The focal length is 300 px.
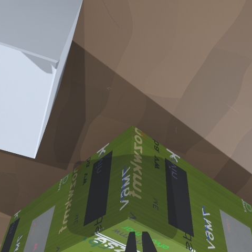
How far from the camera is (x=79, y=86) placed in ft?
0.583

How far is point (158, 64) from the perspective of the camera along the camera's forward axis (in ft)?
0.540

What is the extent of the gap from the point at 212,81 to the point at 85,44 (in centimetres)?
7.5

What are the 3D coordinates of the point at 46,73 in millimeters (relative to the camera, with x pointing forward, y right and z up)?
(102, -28, 19)

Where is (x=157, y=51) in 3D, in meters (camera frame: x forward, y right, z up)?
(0.159, 0.017, 0.040)

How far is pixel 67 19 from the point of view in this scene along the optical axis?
0.394 feet

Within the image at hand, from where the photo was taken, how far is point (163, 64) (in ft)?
0.540

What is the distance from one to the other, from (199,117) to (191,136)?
0.018m

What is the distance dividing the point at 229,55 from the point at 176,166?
0.274ft

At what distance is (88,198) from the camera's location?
0.627 feet

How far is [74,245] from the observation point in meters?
0.177

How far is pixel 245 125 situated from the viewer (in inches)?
7.62

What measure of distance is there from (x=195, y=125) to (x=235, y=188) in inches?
3.16

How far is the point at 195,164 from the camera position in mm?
224

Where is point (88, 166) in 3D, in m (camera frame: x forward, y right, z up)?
(0.217, -0.027, -0.030)

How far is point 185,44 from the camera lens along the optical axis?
0.156m
